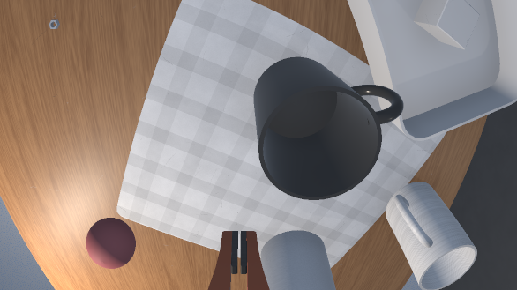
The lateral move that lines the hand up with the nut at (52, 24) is 7.4 inches left.
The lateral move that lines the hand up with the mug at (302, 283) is 2.8 inches right.
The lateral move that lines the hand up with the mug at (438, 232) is 8.3 inches right.
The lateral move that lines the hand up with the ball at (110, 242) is 5.9 inches left.
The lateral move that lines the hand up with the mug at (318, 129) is 3.1 inches right.
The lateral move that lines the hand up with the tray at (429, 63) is 7.6 inches right.
